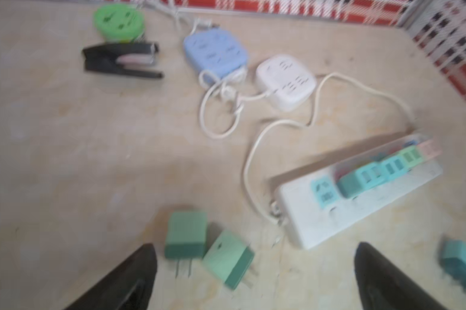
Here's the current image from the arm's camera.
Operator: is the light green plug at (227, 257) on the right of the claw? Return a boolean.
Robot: false
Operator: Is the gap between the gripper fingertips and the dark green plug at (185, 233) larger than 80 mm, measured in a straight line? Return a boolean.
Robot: true
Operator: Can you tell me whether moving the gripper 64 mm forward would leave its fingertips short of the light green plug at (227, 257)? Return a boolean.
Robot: true
